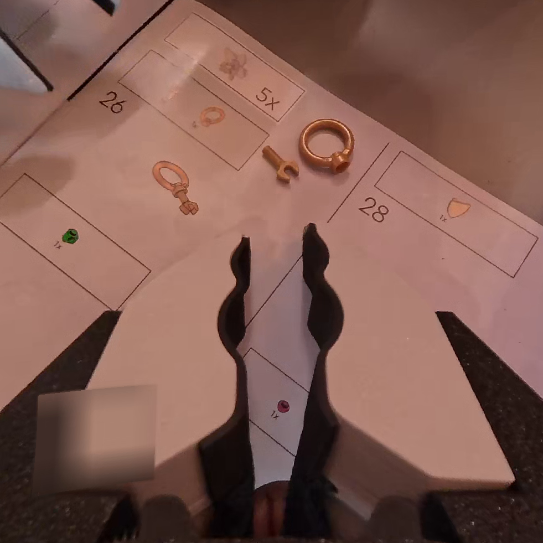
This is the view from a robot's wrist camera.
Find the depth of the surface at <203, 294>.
9.9 centimetres
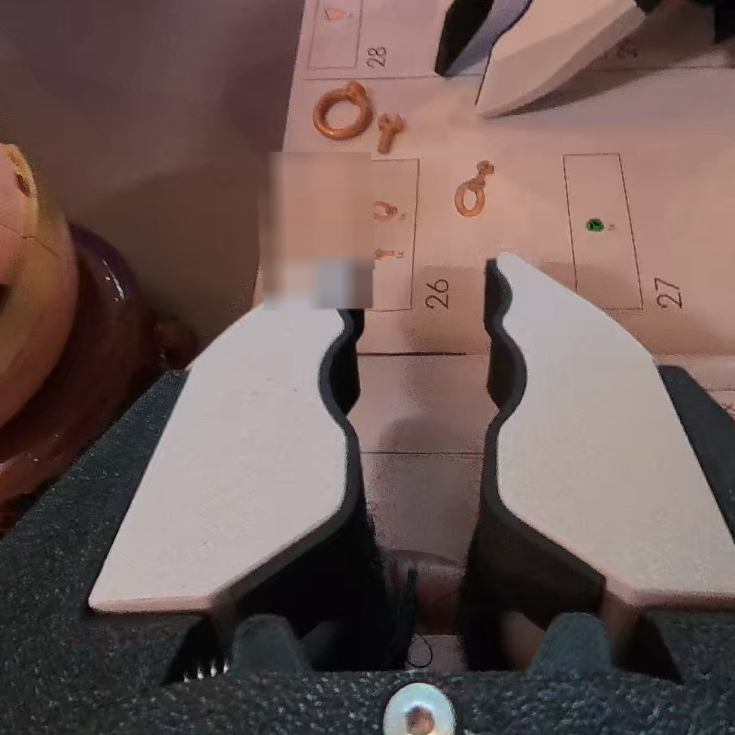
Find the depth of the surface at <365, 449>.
15.9 centimetres
